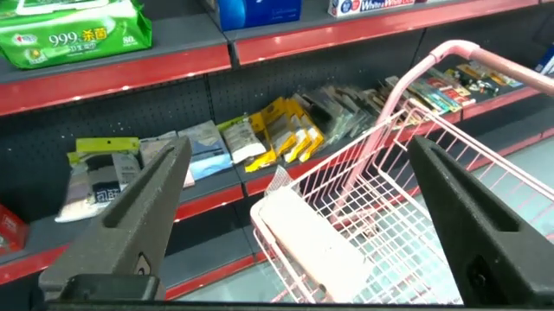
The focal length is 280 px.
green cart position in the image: Not visible.
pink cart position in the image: (x=454, y=47)
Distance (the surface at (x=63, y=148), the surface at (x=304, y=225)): 31.1 inches.
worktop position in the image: Not found.
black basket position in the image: Not in the image.
